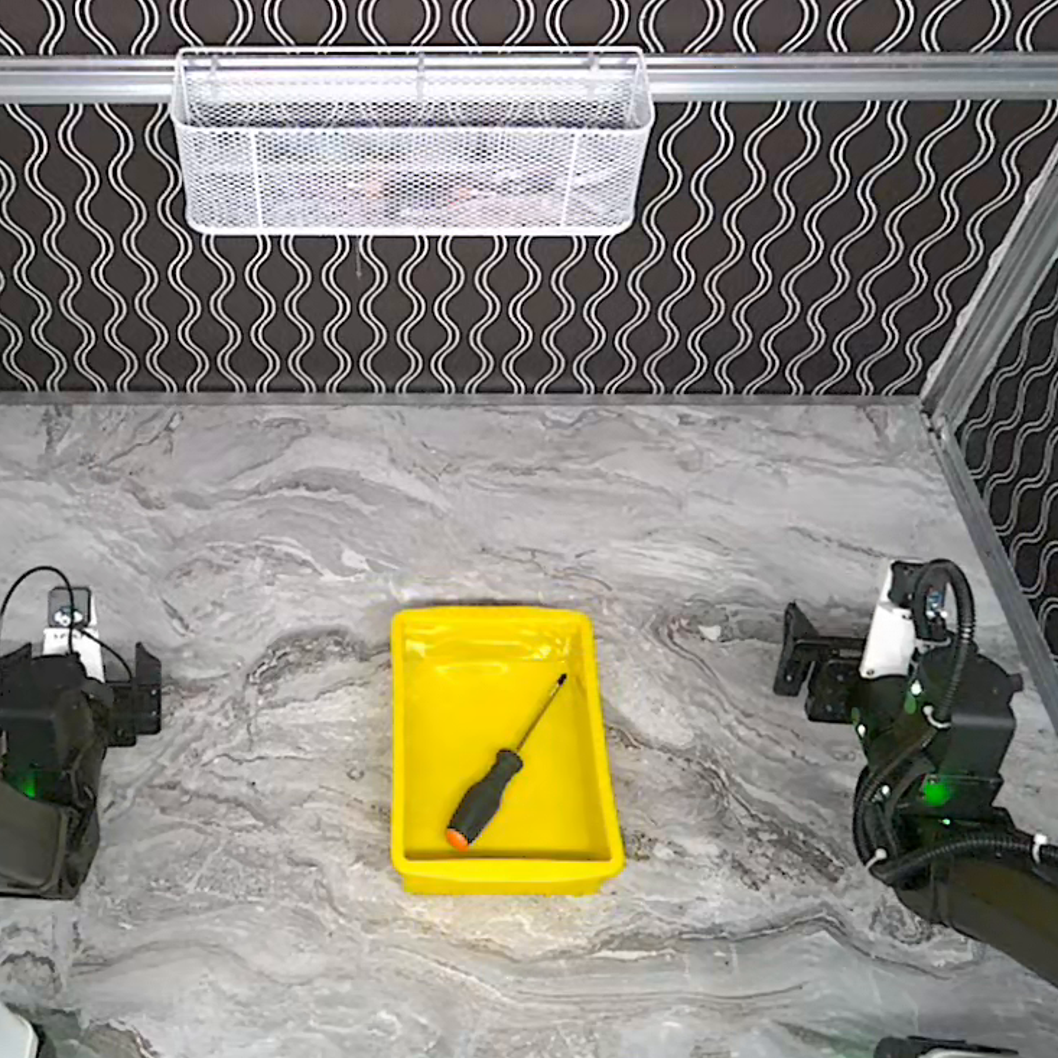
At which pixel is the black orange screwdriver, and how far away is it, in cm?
(477, 809), 90.1 cm
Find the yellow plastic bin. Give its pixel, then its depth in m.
(501, 770), 0.933 m
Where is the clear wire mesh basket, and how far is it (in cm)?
(339, 127), 60.8 cm
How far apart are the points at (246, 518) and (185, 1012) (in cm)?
48.3
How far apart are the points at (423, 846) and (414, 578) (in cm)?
27.7
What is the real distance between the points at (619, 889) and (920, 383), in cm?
72.9
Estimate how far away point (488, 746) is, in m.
0.949
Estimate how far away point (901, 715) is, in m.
0.718
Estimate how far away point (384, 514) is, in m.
1.135
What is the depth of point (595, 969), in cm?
84.6
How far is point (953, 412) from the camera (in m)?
1.245
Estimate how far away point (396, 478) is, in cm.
116.5
